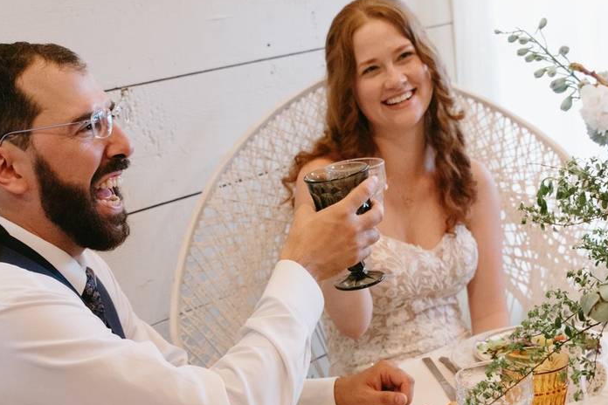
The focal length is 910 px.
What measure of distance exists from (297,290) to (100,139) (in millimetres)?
448

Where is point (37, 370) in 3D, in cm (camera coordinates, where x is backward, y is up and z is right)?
(-127, -23, -37)

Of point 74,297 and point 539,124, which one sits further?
point 539,124

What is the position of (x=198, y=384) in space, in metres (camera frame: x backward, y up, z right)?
(-1.30, -0.26, -0.15)

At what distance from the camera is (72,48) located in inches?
89.8

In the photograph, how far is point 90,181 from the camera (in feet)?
5.22

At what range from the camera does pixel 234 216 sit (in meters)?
2.38

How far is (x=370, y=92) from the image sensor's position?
2.38 metres

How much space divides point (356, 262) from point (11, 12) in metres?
1.15

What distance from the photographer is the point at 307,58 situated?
2805 millimetres

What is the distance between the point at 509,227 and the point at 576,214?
1.54m

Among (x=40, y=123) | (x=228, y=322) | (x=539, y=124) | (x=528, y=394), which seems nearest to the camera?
(x=528, y=394)

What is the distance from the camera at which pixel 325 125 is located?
2.52 m

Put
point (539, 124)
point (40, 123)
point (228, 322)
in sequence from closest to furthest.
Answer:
1. point (40, 123)
2. point (228, 322)
3. point (539, 124)

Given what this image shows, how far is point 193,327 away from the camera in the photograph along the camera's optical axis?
2.39m

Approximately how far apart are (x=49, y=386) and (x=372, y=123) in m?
1.43

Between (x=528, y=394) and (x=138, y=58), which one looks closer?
(x=528, y=394)

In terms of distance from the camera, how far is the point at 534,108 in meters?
3.18

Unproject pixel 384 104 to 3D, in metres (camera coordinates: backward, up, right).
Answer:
(-2.39, 0.26, 0.21)

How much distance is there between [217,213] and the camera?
2.35 m

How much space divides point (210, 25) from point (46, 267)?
122 centimetres

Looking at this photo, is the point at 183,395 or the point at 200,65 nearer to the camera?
the point at 183,395

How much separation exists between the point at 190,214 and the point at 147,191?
0.50 feet
